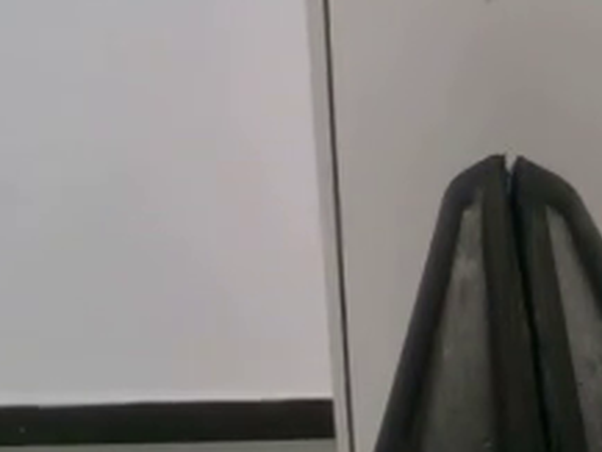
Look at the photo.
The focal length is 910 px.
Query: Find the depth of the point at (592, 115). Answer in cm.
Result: 49.6
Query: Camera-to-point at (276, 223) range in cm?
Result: 92.5
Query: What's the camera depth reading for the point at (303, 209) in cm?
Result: 91.0
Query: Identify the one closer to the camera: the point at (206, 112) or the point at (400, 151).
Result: point at (400, 151)
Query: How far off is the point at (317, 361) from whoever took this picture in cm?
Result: 105.3
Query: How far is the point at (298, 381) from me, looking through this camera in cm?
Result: 108.1
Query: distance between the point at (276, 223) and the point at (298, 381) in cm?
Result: 24.3
